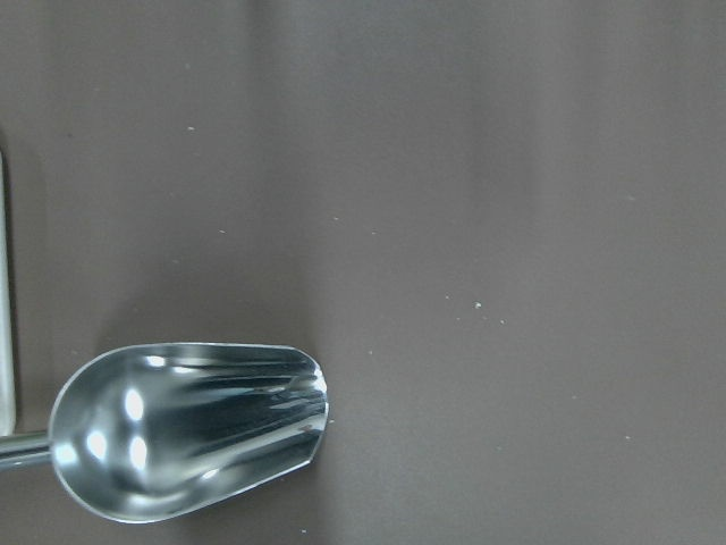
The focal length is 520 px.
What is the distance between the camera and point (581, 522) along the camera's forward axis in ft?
1.054

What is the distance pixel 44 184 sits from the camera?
1.052 ft

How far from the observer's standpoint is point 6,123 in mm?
319

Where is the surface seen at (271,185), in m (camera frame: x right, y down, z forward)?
(-0.056, -0.051, 0.317)

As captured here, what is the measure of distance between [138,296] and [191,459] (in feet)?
0.336

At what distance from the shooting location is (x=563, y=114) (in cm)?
31.0

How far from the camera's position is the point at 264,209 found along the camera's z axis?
1.042 ft

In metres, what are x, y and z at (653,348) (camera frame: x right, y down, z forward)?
(0.174, 0.046, 0.315)

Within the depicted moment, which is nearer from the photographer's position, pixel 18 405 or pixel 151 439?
pixel 151 439

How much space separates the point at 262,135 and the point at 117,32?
0.107 meters

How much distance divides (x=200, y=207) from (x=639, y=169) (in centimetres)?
26.4

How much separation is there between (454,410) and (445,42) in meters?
0.220

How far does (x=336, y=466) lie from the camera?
0.324 metres

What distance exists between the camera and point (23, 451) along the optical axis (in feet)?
0.916

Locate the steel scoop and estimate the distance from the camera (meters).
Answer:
[187,425], 0.307 meters

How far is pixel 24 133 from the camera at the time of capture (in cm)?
31.9
